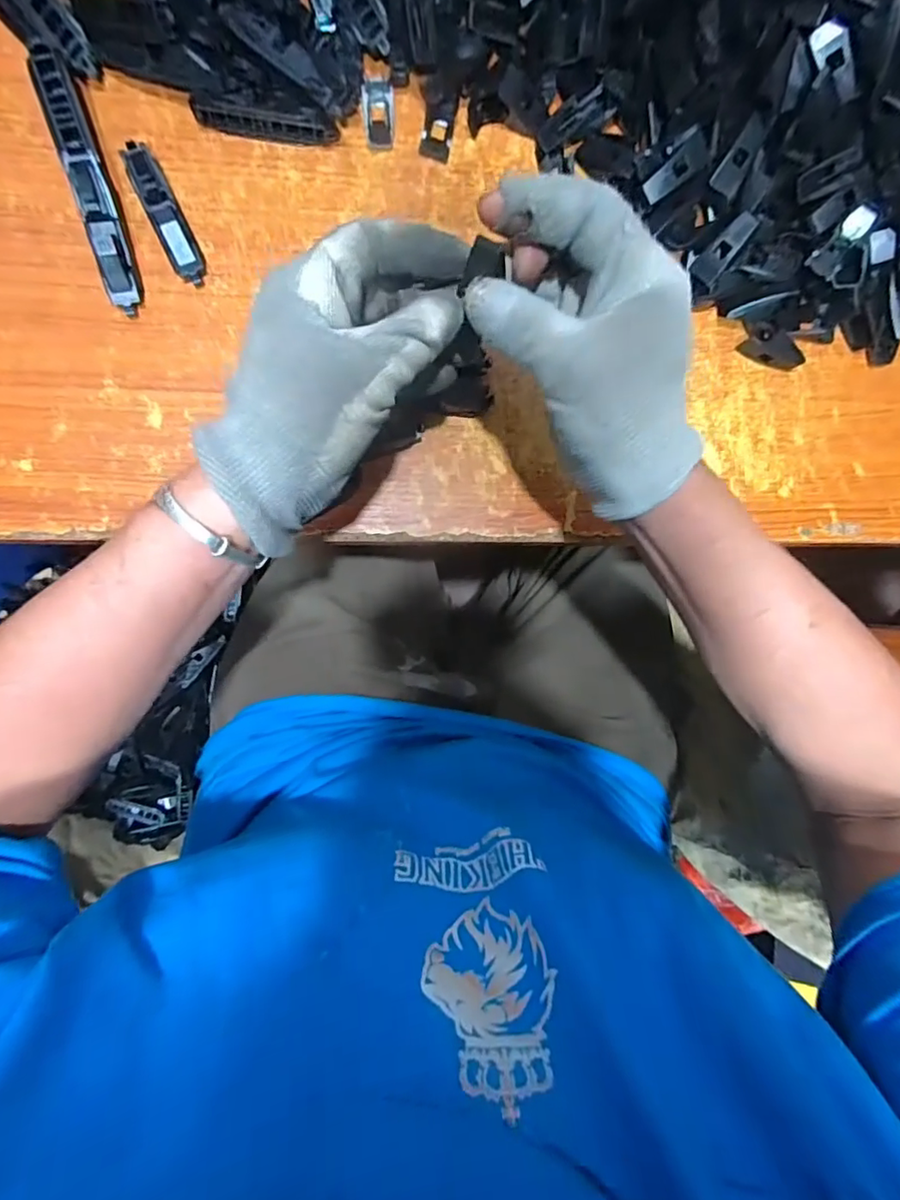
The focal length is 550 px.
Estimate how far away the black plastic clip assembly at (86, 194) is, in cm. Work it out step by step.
Opposite edges: (39, 42), (135, 315)
True size ≈ 16.2 cm
Apparent size = √((135 - 39)² + (315 - 42)²) = 289 px
Distance = focal length × true size / apparent size = 550 × 16.2 / 289 = 30.8 cm
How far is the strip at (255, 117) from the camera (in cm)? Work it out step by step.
Opposite edges: (191, 110), (339, 133)
True size ≈ 8.9 cm
Apparent size = √((339 - 191)² + (133 - 110)²) = 150 px
Distance = focal length × true size / apparent size = 550 × 8.9 / 150 = 32.6 cm
